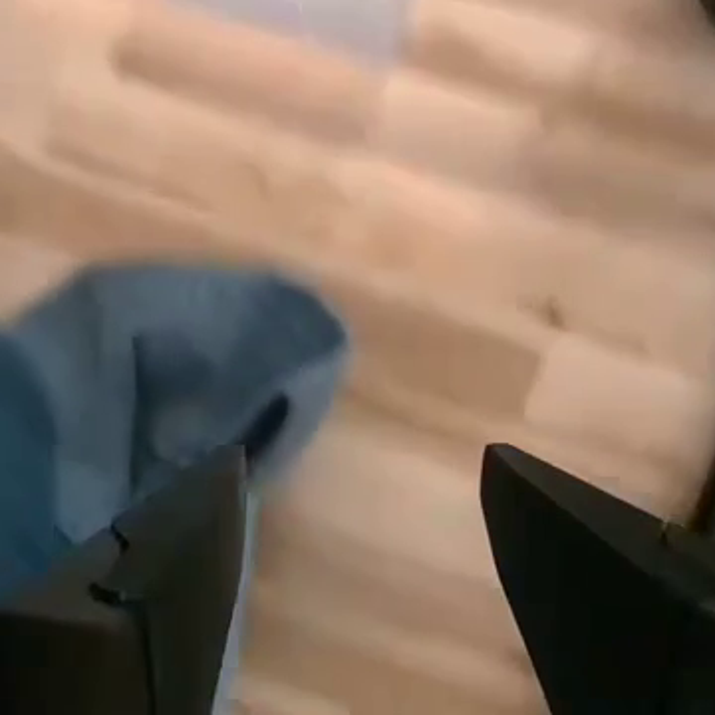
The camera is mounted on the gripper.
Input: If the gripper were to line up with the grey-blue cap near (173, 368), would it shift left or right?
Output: Left.
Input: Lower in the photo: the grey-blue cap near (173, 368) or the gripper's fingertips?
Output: The gripper's fingertips.
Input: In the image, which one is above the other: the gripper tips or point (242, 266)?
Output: Point (242, 266).
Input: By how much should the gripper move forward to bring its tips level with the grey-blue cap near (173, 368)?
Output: 17.7 centimetres.
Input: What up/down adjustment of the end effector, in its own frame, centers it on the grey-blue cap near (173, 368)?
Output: Down by 5.1 centimetres.
